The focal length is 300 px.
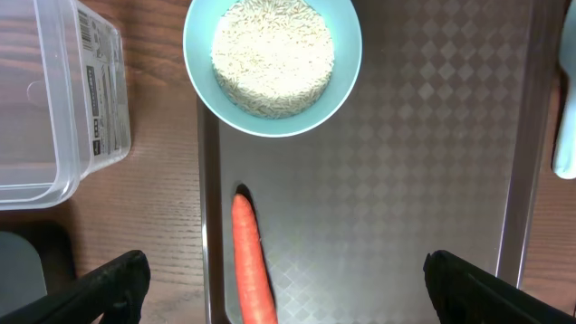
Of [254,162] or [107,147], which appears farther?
[254,162]

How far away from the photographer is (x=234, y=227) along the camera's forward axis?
248 millimetres

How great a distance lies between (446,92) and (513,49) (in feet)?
0.233

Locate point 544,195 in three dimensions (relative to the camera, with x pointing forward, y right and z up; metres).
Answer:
(0.285, 0.252, -0.033)

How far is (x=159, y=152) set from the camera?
251 millimetres

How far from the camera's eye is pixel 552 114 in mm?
273

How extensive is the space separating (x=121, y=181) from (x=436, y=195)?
0.928 feet

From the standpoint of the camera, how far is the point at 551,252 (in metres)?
0.290

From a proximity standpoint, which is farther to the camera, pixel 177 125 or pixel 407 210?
pixel 407 210

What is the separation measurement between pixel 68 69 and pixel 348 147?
0.664ft

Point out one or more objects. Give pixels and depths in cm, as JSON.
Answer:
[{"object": "pale bowl", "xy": [273, 61], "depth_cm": 23.1}]

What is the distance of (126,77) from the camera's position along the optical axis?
0.784ft

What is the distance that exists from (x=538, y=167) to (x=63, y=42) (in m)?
0.381

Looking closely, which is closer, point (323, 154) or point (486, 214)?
point (323, 154)

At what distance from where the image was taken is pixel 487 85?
0.851 feet

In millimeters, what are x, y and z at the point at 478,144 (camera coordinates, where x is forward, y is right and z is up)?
(268, 175, 16)

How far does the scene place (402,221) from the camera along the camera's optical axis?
0.900ft

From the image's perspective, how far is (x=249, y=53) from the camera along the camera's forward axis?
0.229 m
